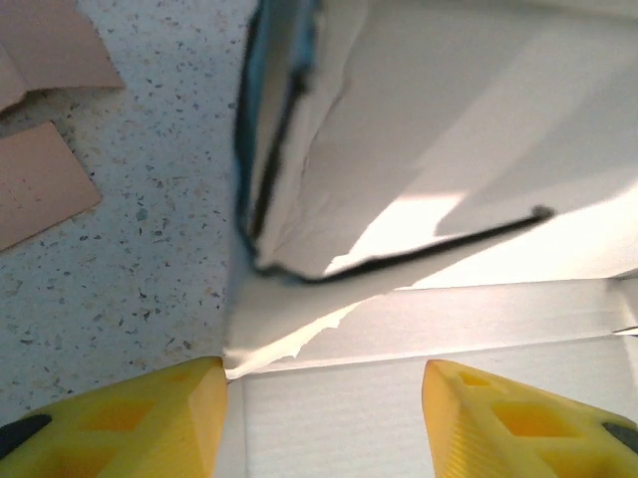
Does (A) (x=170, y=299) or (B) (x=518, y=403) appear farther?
(A) (x=170, y=299)

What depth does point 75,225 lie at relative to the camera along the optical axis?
0.147m

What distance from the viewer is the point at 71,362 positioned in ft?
0.445

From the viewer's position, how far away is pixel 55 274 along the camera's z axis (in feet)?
0.463

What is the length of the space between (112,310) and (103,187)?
0.048 m

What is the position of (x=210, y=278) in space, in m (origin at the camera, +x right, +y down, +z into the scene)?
(-0.043, 0.016, 0.154)

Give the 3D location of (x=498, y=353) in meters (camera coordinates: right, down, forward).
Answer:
(0.082, 0.052, 0.176)

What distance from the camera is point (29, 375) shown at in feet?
0.432

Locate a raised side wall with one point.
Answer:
(419,130)

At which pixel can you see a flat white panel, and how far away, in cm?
(399,399), 16.0 cm

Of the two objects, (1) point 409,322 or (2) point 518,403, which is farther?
(1) point 409,322

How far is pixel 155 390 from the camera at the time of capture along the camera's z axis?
7.3cm

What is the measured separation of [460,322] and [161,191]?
141mm

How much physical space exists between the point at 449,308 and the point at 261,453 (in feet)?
0.325

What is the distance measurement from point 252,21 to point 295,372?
16.5 cm

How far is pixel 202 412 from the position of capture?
0.257ft

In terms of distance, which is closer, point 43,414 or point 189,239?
point 43,414

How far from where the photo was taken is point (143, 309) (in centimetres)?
14.5

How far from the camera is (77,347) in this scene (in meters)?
0.137
